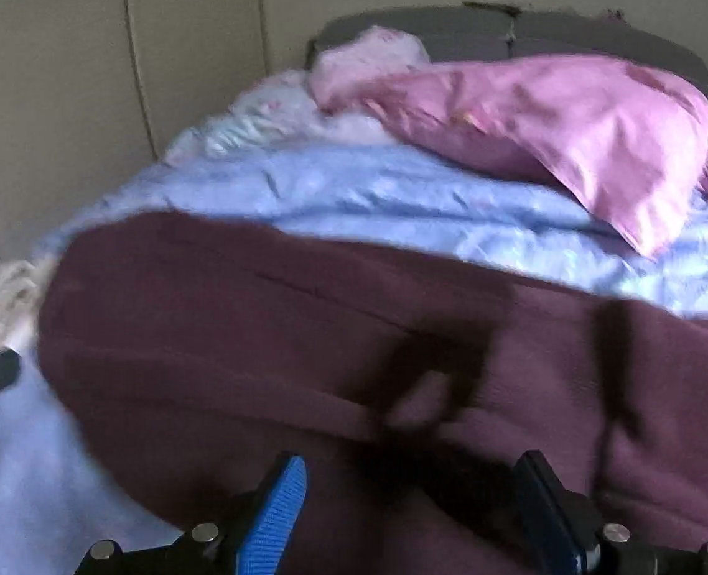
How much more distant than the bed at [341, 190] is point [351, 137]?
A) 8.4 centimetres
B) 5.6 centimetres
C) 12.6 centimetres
C
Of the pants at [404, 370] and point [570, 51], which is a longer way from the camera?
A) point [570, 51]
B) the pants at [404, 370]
A
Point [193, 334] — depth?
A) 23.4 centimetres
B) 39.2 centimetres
A
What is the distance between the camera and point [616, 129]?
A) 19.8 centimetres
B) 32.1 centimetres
B
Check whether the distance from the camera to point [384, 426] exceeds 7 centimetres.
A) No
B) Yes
B
